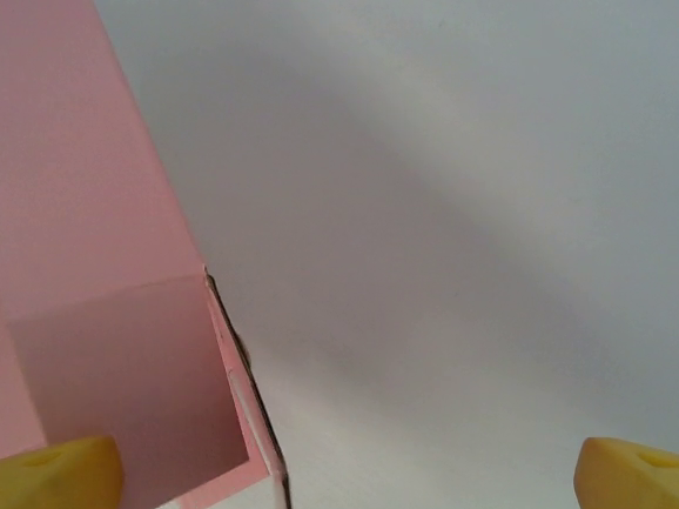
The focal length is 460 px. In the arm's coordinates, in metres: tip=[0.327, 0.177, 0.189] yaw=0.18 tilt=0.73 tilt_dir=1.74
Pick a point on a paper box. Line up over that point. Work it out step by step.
Paper box: at (79, 295)
Spot straight below the gripper: (352, 427)
Error right in the image ≈ -0.058 m
Error up in the image ≈ 0.032 m
Image right, in the arm's axes = (cos(yaw), sin(yaw)) = (cos(0.18), sin(0.18)) = (0.984, 0.179)
Image up, in the arm's axes = (-sin(yaw), cos(yaw)) = (-0.179, 0.984)
Move = error right × image right + error up × image up = -0.058 × (0.984, 0.179) + 0.032 × (-0.179, 0.984) = (-0.063, 0.021) m
Goal = tip + move = (0.327, 0.177) + (-0.063, 0.021) = (0.264, 0.198) m
Length of the move = √((-0.063)² + 0.021²) = 0.066 m
Lined up before the move (within 0.02 m)? 0.066 ≥ 0.02, so no
